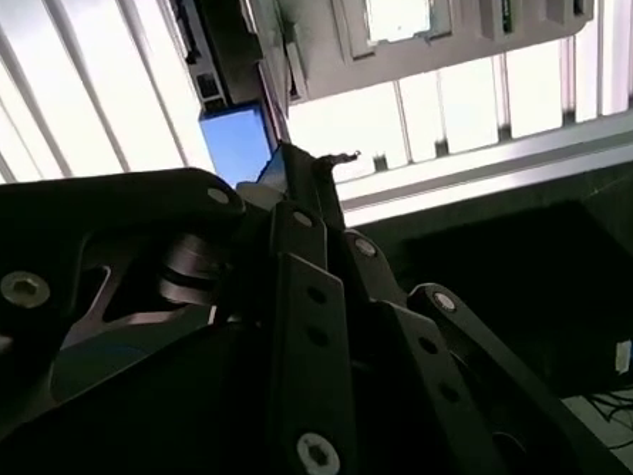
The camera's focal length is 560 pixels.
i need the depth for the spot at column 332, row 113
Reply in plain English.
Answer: The camera is 14 inches from the spot at column 332, row 113.
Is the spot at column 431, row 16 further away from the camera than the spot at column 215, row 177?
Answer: yes
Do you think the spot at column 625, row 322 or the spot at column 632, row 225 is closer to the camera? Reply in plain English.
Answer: The spot at column 625, row 322 is nearer the lens.
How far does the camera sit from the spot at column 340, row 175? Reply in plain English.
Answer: Close to 15 inches.
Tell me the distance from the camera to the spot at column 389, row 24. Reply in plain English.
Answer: Around 12 inches.
